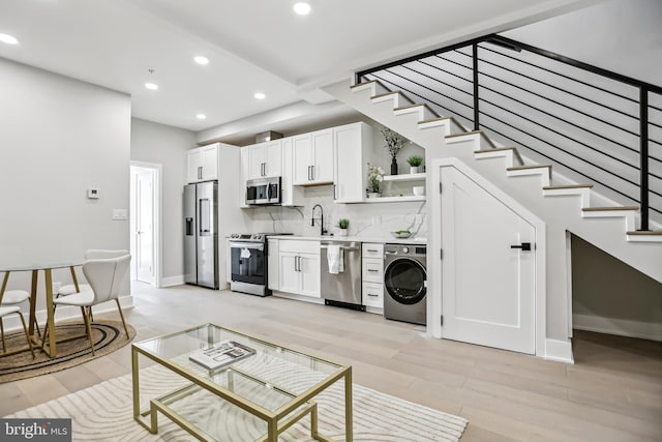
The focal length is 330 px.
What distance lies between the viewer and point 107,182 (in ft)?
13.8

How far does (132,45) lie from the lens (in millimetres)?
3207

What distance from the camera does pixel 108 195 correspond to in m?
4.22

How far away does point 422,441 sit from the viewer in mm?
1667

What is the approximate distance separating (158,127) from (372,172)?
3870 mm

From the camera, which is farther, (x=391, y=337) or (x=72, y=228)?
(x=72, y=228)

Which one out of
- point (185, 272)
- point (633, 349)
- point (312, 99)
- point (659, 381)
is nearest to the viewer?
point (659, 381)

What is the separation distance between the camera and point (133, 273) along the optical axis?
629 cm

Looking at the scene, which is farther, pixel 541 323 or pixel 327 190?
pixel 327 190

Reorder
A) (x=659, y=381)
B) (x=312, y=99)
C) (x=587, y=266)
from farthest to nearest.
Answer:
(x=312, y=99), (x=587, y=266), (x=659, y=381)

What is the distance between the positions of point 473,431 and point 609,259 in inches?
103

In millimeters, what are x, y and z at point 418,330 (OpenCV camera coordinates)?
(906, 1137, 3385)

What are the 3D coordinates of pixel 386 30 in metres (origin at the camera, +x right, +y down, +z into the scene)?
(0.53, -1.81, 3.11)

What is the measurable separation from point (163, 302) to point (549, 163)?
16.8 ft

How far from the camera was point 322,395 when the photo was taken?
2.10m

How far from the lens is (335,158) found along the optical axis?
15.1 ft

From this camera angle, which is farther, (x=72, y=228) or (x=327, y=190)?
(x=327, y=190)

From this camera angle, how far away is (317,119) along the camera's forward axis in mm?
4945

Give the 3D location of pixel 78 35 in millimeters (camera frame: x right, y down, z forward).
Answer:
(-2360, -1728, 3047)

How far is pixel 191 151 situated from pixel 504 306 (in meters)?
5.45

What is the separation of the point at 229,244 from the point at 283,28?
3.56 m

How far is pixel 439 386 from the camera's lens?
2.24 metres

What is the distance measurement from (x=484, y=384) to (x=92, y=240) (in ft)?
14.8
